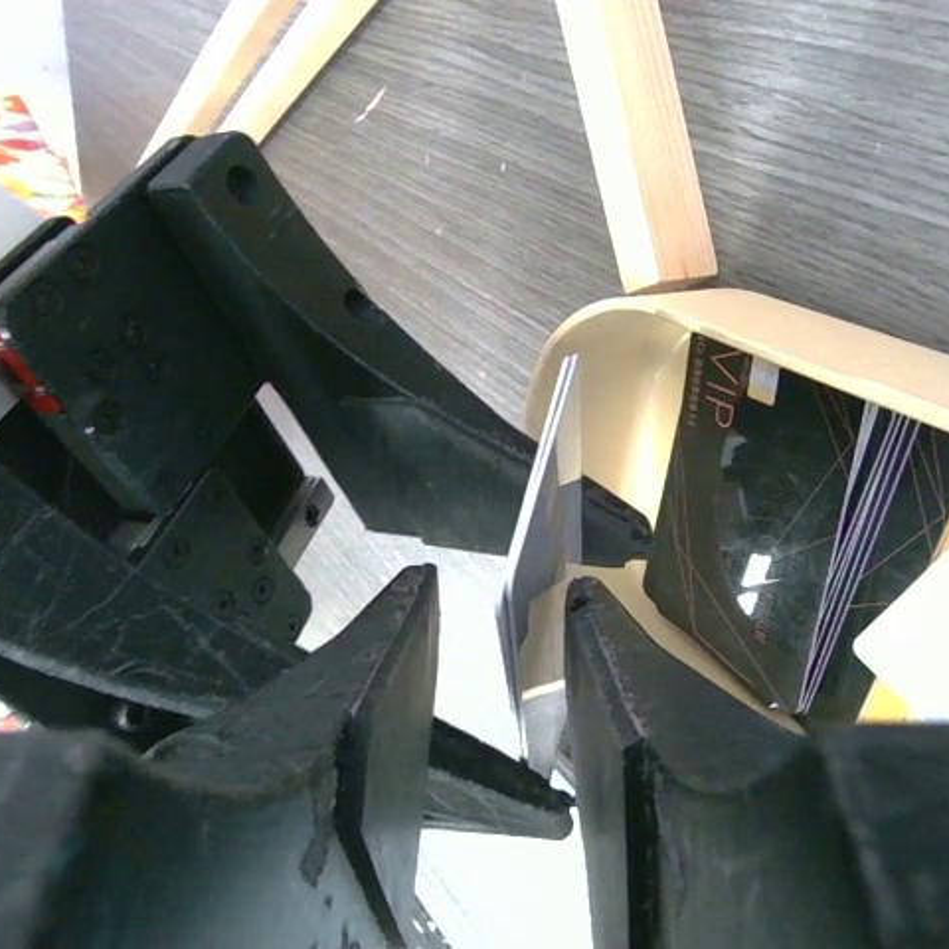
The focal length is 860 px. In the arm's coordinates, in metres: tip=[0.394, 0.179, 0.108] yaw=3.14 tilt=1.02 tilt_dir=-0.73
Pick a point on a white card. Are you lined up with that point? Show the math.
White card: pixel (936, 641)
Where the gripper would land if it went straight down: (765, 503)
Error right in the picture ≈ 0.043 m
Error up in the picture ≈ -0.018 m
Picture right, in the arm's axes = (cos(yaw), sin(yaw)) = (cos(3.14), sin(3.14)) = (-1.000, 0.002)
Picture up, in the arm's axes = (-sin(yaw), cos(yaw)) = (-0.002, -1.000)
Move = error right * picture right + error up * picture up = 0.043 * (-1.000, 0.002) + (-0.018) * (-0.002, -1.000) = (-0.043, 0.018) m
New position = tip + move = (0.394, 0.179) + (-0.043, 0.018) = (0.351, 0.197) m
Length of the move = sqrt((-0.043)^2 + 0.018^2) = 0.047 m
Lined up (within 0.02 m)? 0.047 >= 0.02, so no
